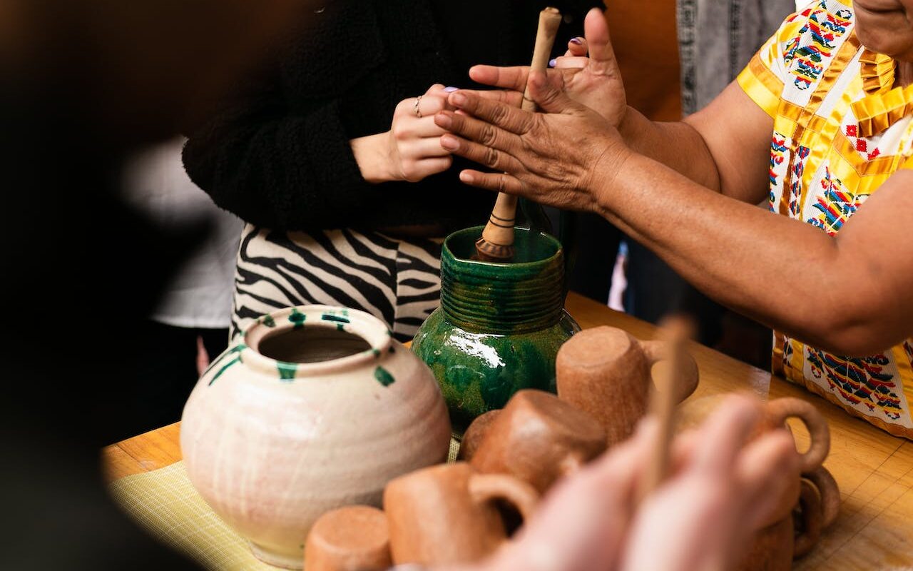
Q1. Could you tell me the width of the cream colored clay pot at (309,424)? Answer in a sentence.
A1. I'd put it at 22 centimetres.

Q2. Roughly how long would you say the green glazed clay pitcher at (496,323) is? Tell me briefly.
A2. 21 centimetres end to end.

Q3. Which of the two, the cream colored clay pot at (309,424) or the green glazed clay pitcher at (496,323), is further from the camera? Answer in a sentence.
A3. It would be the green glazed clay pitcher.

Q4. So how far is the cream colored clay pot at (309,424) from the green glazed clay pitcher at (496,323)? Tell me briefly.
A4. Straight line: 27 centimetres.

